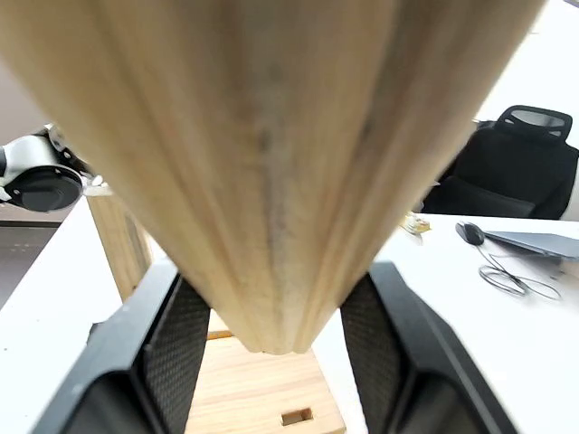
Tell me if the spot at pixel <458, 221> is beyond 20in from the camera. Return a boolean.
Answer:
True
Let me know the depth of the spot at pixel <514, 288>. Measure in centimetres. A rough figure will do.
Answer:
Estimated at 60cm.
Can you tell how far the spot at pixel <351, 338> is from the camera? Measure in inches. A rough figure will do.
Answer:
About 3in.
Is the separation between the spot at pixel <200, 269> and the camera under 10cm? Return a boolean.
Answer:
True
